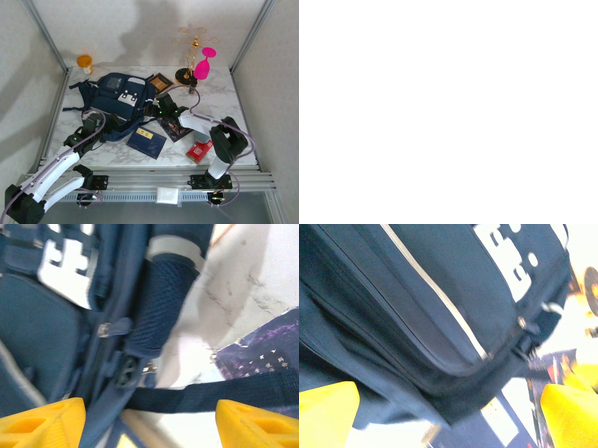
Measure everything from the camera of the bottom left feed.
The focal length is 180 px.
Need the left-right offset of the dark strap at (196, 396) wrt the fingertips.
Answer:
Right by 1.5 inches.
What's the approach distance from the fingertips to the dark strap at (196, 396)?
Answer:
1.8 inches.
